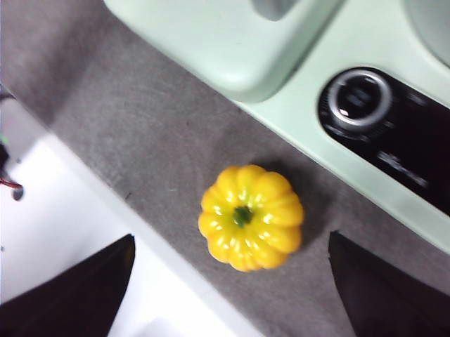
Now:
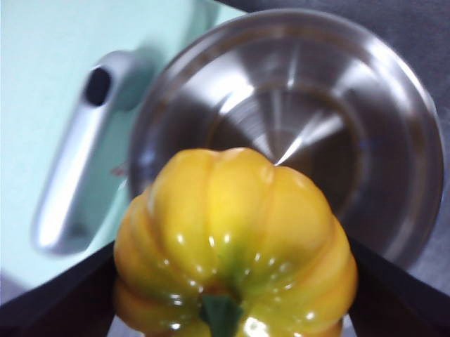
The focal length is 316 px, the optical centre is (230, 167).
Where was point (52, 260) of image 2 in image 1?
[233, 34]
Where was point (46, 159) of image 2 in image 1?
out of view
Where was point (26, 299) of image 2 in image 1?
on the gripper
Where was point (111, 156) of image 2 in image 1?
out of view
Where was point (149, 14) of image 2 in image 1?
out of view
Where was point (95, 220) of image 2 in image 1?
out of view
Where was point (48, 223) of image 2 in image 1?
out of view
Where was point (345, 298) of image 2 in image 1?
moved
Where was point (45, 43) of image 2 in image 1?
out of view
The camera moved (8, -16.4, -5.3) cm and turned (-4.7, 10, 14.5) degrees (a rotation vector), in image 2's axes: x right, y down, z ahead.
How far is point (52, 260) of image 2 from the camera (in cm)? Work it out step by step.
In image 1: (233, 34)
Lens distortion: small
Corrected for the turn = (233, 34) rotated by (4.7, -10, -14.5) degrees = (138, 10)
Disparity in y = 10 - 260 = -250 px
Pixels from centre = 10 - 167 = -157 px
Depth = (focal length · move down - pixels from centre · move ahead) / disparity = (316 · (-16.4) - (-157) · (-5.3)) / (-250) = (-5182.4 - 832.1) / (-250) = -6014.5 / (-250) = 24.1 cm
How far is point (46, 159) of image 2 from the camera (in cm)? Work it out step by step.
In image 1: out of view, so can't triangulate
Depth by eye ≈ 23.3 cm
